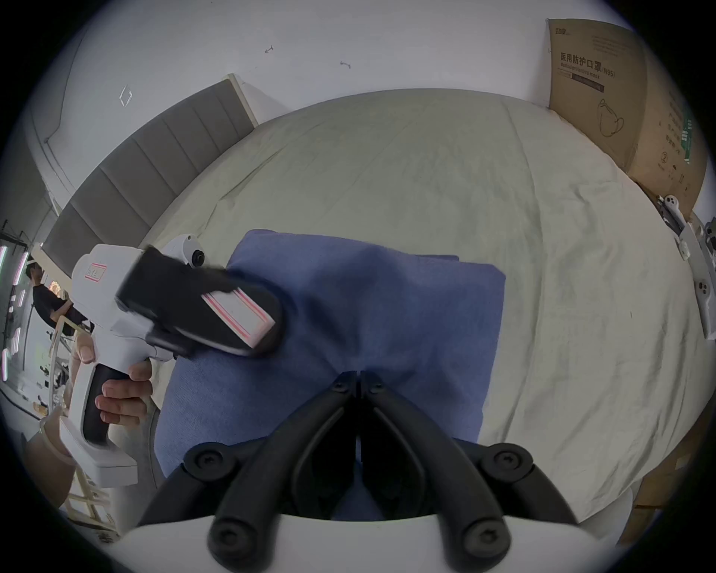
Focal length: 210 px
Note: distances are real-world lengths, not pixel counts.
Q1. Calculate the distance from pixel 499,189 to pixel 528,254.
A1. Somewhere around 96 mm.

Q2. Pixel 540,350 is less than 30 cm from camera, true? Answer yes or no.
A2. Yes.

